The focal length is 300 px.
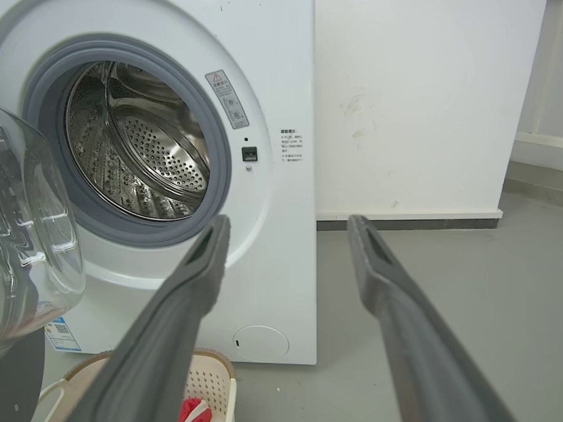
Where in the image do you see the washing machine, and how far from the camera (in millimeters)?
(274, 81), 387 millimeters

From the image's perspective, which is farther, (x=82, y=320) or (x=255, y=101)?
(x=82, y=320)

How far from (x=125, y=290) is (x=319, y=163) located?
698 millimetres

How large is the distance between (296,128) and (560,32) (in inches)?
55.84

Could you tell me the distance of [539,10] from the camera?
78.0cm

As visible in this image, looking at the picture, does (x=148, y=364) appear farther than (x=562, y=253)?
No

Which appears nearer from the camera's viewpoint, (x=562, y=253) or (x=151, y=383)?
(x=151, y=383)

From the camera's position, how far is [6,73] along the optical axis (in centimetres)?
43.2

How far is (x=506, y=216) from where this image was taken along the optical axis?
115.0 cm

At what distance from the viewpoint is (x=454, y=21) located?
81.4 centimetres

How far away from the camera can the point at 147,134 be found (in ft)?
2.736

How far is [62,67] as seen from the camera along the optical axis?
1.380 feet

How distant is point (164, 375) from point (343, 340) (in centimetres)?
72.1

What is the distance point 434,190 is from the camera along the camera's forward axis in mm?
1034

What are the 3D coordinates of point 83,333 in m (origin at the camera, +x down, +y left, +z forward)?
(0.265, 0.429, 0.649)

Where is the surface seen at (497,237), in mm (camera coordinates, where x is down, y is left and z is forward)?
(93, -746, 1029)

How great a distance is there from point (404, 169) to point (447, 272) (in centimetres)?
35.3

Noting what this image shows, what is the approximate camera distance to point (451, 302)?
792 mm
